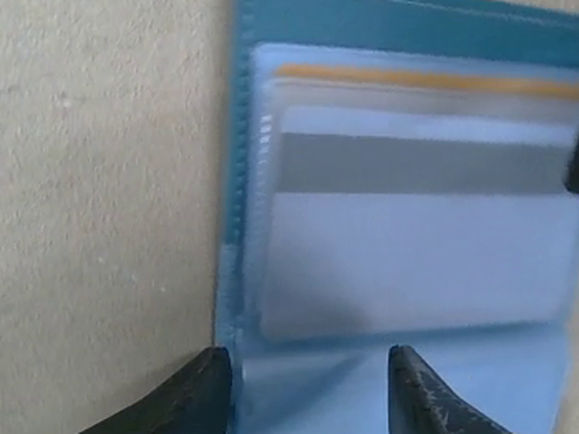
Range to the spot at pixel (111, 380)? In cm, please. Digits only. 14.9
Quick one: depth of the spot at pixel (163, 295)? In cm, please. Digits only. 14.8
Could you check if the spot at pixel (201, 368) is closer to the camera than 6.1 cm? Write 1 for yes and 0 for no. 0
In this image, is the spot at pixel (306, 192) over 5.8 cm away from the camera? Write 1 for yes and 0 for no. 1
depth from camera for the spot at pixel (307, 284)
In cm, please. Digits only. 15.0
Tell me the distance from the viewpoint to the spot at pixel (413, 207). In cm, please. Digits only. 15.2
